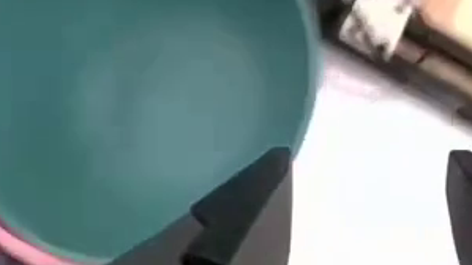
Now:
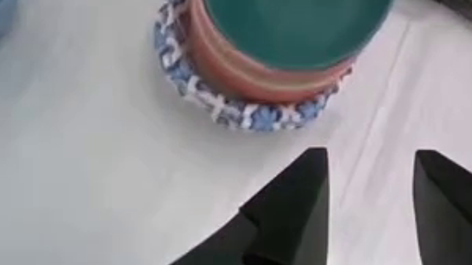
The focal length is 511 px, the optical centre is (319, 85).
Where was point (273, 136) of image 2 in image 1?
out of view
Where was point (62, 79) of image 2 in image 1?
out of view
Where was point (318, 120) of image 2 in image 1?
out of view
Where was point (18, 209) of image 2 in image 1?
out of view
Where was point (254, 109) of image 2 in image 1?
out of view
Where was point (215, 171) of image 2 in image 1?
out of view
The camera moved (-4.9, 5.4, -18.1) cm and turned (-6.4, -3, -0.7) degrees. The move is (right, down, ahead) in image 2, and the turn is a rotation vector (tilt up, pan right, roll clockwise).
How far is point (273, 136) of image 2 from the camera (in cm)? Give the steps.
Same point in image 1: out of view, so can't triangulate
Depth ≈ 51.0 cm
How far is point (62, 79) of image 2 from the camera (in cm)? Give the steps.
Same point in image 1: out of view, so can't triangulate
Depth ≈ 47.0 cm
